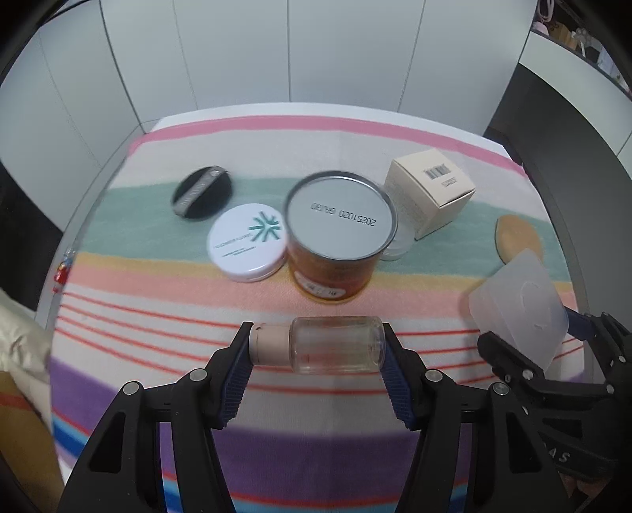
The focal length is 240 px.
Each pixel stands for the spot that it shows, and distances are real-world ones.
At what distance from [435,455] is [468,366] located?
126mm

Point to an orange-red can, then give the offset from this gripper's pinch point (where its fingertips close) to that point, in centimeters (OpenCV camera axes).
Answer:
(340, 236), offset (1.2, -4.8, -2.2)

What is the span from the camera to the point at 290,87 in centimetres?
81.9

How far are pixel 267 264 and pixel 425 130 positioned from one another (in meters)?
0.263

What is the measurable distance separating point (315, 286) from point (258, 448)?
106 mm

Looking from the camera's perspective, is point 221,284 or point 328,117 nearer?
point 221,284

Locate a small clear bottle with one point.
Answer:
[336, 350]

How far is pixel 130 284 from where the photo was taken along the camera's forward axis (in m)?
0.152

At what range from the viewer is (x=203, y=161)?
211mm

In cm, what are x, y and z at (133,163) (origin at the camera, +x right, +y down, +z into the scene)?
(-22.3, -12.7, 21.7)

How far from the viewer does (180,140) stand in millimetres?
231

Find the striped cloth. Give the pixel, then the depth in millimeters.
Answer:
(165, 347), 136 millimeters

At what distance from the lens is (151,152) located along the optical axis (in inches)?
8.84

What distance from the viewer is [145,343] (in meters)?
0.135

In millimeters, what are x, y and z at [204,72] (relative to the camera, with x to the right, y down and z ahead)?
(-484, -853, 726)

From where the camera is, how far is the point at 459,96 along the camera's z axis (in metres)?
0.692

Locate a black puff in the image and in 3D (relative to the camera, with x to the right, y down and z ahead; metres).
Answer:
[204, 189], at (-0.090, -0.063, 0.176)

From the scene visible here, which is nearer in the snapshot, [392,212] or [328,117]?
[392,212]

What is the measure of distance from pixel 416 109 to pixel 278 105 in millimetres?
881

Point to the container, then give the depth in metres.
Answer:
[521, 299], 0.118 metres

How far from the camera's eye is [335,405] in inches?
4.99

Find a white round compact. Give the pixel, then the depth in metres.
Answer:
(247, 242), 0.154 metres

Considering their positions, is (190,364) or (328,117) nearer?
(190,364)
